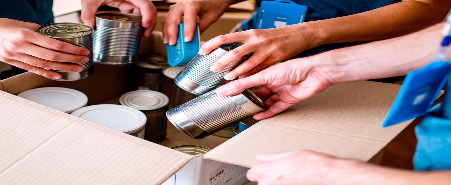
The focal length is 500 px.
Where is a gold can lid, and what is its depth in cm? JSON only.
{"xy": [65, 30], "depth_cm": 65.9}
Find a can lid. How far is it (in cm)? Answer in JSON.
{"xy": [114, 116], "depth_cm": 65.7}
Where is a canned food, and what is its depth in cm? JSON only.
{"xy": [214, 113], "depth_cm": 59.3}
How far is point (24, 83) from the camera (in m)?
0.677
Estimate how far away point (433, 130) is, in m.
0.472
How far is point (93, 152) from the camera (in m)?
0.499
